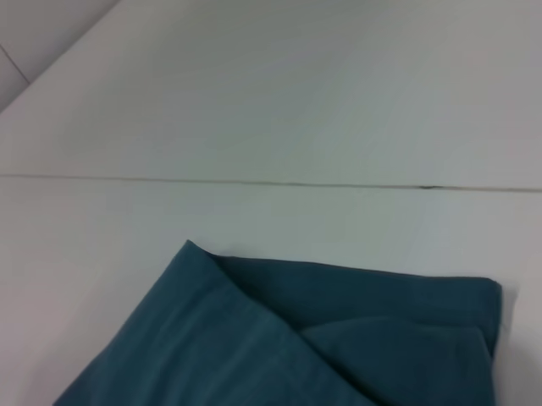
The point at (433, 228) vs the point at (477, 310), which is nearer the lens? the point at (477, 310)
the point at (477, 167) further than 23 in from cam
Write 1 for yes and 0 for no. 0
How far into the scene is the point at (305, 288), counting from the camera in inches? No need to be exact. around 13 in
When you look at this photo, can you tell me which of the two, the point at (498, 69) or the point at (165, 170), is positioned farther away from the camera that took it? the point at (165, 170)
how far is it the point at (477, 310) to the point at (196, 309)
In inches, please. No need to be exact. around 6 in
